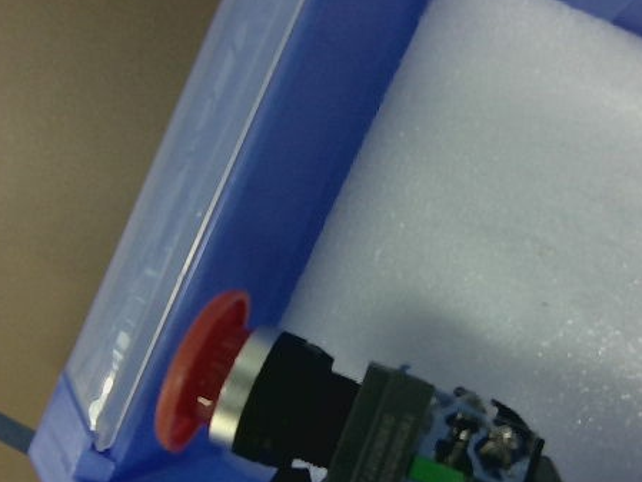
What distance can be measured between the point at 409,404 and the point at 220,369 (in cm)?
4.5

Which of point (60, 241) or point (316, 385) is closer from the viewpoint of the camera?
point (316, 385)

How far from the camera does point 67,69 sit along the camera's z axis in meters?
0.240

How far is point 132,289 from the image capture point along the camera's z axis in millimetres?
178

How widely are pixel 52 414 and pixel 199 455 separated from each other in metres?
0.046

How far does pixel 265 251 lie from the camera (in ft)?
0.628

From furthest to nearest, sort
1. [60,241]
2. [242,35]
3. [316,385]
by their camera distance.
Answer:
[60,241] → [242,35] → [316,385]

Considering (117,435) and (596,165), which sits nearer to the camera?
(117,435)

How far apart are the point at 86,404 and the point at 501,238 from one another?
0.419 ft

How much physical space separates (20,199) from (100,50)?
0.198ft

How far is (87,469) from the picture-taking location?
0.177 meters

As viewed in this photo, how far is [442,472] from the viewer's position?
5.31 inches

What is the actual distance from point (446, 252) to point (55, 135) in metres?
0.144

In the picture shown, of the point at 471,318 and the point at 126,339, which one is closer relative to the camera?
the point at 126,339

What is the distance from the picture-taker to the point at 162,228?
0.576 feet

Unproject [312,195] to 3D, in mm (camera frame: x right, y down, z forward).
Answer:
(-3, -14, 200)

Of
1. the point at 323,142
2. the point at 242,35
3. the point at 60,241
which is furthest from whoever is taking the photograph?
the point at 60,241

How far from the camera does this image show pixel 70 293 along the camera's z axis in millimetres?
242

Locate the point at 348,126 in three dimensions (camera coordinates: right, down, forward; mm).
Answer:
(8, -34, 200)

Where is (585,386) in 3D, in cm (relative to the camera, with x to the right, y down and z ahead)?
(8.1, 4.5, 19.8)

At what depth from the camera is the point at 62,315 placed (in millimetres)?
243

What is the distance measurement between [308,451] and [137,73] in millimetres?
154

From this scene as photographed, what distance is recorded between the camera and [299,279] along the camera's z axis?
0.691 feet
